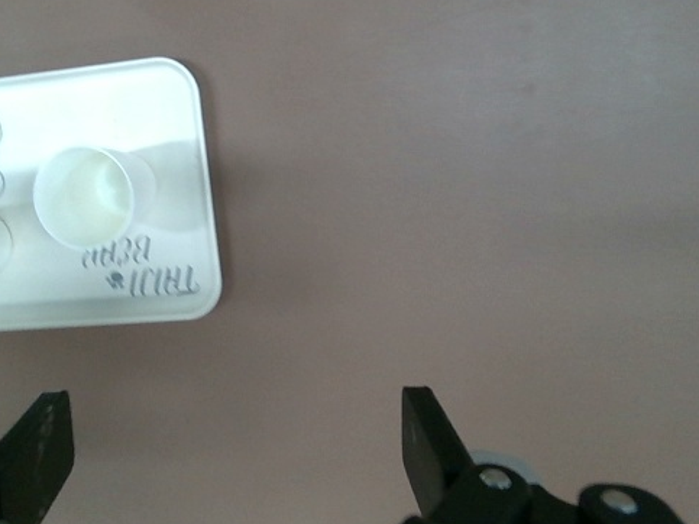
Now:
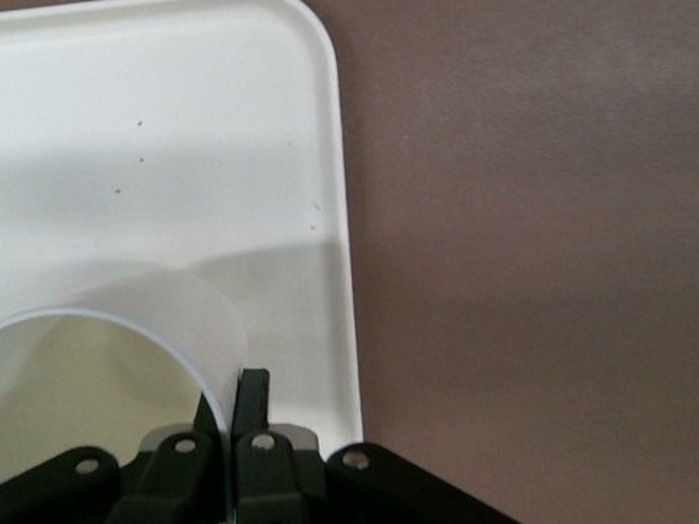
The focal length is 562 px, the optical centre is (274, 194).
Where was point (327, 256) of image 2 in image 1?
[201, 179]
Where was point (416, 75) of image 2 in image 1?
[237, 94]
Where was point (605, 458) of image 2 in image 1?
[334, 270]
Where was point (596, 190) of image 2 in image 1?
[321, 144]
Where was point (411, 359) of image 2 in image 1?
[243, 226]
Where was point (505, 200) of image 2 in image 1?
[280, 150]
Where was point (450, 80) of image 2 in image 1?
[252, 95]
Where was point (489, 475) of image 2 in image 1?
[282, 281]
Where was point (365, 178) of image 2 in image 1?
[217, 142]
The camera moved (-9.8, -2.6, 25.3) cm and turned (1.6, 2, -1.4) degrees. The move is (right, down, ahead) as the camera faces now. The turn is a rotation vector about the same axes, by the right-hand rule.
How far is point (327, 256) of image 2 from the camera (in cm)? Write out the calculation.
Match in image 1: (201, 179)
Lens distortion: small
Without the rotation = (201, 179) rotated by (-1.6, -2, 1.4) degrees = (181, 193)
Parallax in x = 181 - 327 = -146 px
Pixels from centre = 181 - 274 = -93 px
Depth = (focal length · move right - pixels from centre · move ahead) / parallax = (562 · (-9.8) - (-93) · 25.3) / (-146) = (-5507.6 - (-2352.9)) / (-146) = -3154.7 / (-146) = 21.6 cm
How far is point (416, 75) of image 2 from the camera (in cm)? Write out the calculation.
Match in image 1: (237, 94)
Lens distortion: small
Without the rotation = (237, 94) rotated by (-1.6, -2, 1.4) degrees = (220, 109)
Parallax in x = 220 - 416 = -196 px
Pixels from centre = 220 - 274 = -54 px
Depth = (focal length · move right - pixels from centre · move ahead) / parallax = (562 · (-9.8) - (-54) · 25.3) / (-196) = (-5507.6 - (-1366.2)) / (-196) = -4141.4 / (-196) = 21.1 cm
